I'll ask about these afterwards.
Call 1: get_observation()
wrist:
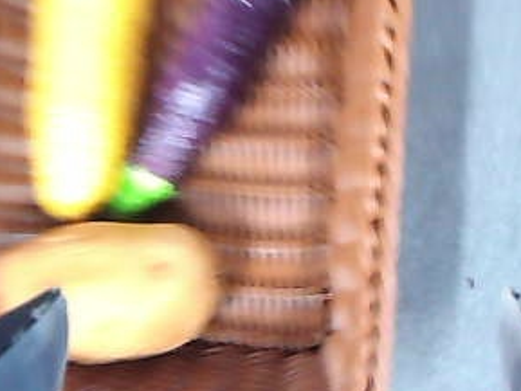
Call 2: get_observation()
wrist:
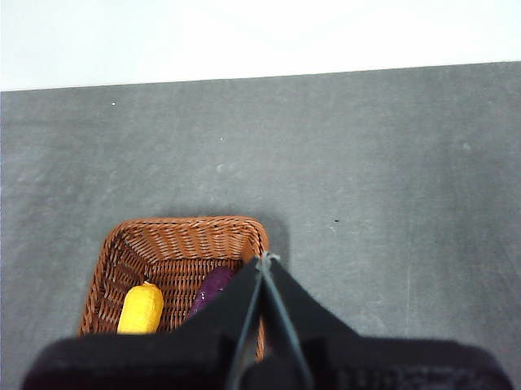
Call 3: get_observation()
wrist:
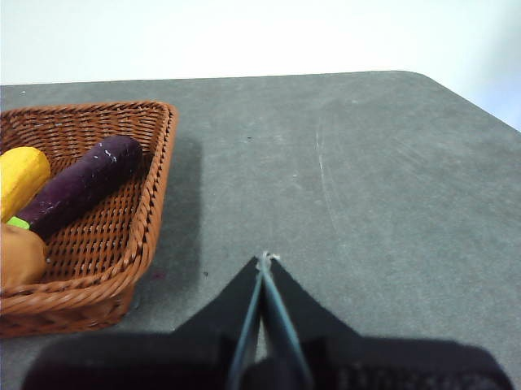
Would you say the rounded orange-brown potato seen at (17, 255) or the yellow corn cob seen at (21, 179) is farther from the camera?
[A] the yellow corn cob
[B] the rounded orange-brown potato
A

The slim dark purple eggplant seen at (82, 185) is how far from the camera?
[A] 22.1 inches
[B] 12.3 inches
B

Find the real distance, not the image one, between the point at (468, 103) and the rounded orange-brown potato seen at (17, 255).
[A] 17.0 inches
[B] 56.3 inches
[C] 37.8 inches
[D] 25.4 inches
D

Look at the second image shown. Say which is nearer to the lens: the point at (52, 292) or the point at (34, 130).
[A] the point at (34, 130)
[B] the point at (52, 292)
B

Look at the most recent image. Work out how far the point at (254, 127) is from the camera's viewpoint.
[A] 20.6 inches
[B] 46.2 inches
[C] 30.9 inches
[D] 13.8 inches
A

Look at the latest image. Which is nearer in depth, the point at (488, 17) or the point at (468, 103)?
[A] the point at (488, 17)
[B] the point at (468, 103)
B

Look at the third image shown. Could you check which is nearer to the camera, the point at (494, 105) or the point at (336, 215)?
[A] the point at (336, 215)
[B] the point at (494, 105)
A

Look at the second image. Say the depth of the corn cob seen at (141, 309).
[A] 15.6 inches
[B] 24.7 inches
A

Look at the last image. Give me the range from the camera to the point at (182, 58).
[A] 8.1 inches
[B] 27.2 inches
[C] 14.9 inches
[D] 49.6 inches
B

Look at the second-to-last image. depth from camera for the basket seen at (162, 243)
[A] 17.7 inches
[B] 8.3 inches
A

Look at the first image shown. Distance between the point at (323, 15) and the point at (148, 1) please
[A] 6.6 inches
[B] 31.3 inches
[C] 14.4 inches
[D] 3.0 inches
D

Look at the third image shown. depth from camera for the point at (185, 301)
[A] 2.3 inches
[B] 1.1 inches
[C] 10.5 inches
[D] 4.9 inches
C

